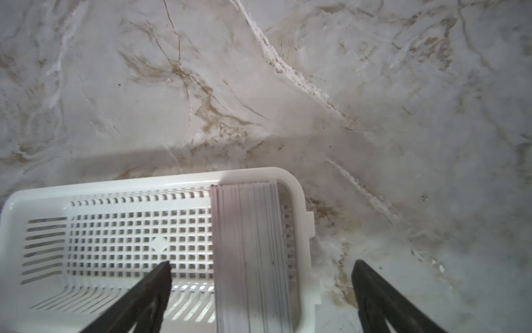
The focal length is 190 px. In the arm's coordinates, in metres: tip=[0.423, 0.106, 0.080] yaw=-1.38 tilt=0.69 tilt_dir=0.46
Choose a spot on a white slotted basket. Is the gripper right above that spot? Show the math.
White slotted basket: at (115, 184)
Spot straight below the gripper: (265, 267)
Offset right in the picture ≈ -0.126 m
Offset up in the picture ≈ 0.045 m
Picture right, in the arm's axes = (cos(yaw), sin(yaw)) = (cos(-1.38), sin(-1.38)) = (0.190, -0.982)
Picture up, in the arm's axes = (-sin(yaw), cos(yaw)) = (0.982, 0.190)
Move = offset right × picture right + offset up × picture up = -0.126 × (0.190, -0.982) + 0.045 × (0.982, 0.190) = (0.020, 0.132) m
Goal = tip + move = (0.423, 0.106) + (0.020, 0.132) = (0.443, 0.238) m
Length of the move = √(0.020² + 0.132²) = 0.134 m
Lined up (within 0.02 m)? 0.134 ≥ 0.02, so no
